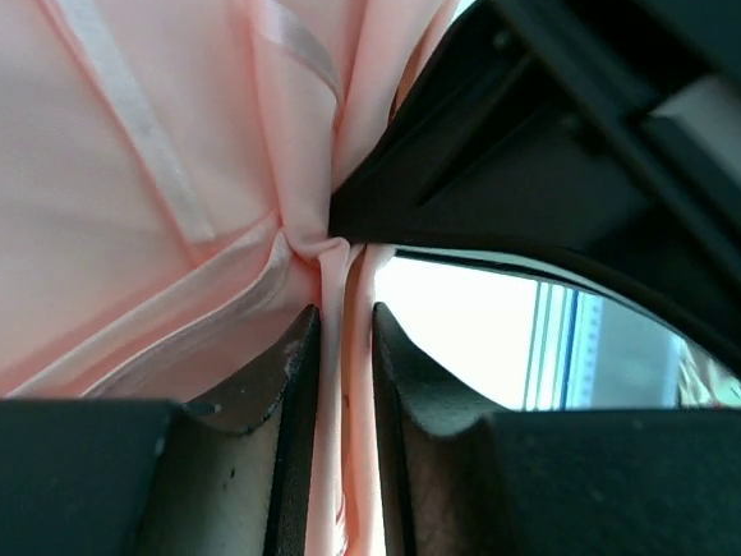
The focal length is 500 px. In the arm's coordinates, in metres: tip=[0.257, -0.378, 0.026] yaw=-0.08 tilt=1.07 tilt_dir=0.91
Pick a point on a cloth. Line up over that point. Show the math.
Cloth: pixel (153, 111)
Where the gripper would land: (336, 313)
Offset right in the image ~ -0.049 m
Offset up in the image ~ 0.054 m
Image right, in the arm's axes = (cos(yaw), sin(yaw)) = (cos(-0.08), sin(-0.08)) = (0.997, -0.080)
Image up, in the arm's axes = (-sin(yaw), cos(yaw)) = (0.080, 0.997)
Move = offset right * image right + offset up * image up = -0.049 * (0.997, -0.080) + 0.054 * (0.080, 0.997) = (-0.045, 0.058) m
Target = tip + move = (0.257, -0.378) + (-0.045, 0.058) = (0.212, -0.320) m
Distance to move = sqrt((-0.045)**2 + 0.058**2) = 0.073 m
Lined up before the move (within 0.02 m)? 0.073 >= 0.02, so no
